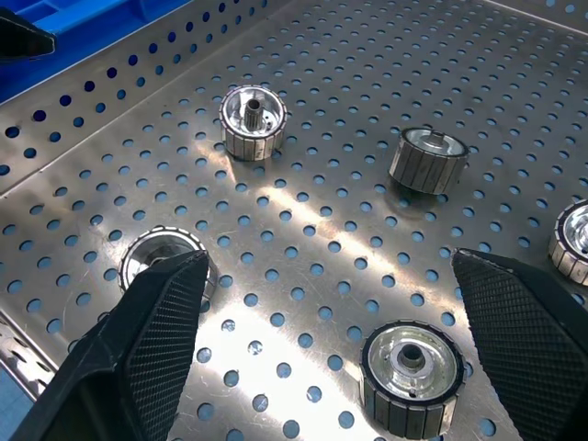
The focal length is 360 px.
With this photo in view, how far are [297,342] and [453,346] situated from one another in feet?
0.217

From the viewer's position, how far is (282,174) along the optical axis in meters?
0.221

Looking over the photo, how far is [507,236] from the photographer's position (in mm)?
201

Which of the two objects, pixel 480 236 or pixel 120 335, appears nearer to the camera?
pixel 120 335

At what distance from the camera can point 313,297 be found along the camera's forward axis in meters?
0.179

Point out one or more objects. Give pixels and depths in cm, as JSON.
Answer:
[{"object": "roller", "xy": [410, 363], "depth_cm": 13.5}]

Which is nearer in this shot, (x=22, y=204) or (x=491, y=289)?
(x=491, y=289)

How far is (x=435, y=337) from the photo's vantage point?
14.7 cm

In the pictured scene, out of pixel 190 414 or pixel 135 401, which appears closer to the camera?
pixel 135 401

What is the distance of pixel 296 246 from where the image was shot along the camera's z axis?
0.194m

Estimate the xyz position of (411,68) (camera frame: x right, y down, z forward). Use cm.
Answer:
(9.3, -11.4, 27.6)

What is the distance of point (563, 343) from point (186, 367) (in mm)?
76

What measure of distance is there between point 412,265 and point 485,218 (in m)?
0.056

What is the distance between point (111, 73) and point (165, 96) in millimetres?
40

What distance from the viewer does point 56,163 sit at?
217 mm

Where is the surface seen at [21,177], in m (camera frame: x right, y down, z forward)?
(-0.153, -0.023, 0.206)

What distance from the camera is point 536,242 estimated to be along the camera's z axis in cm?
20.0

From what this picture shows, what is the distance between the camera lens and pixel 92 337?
0.063 m
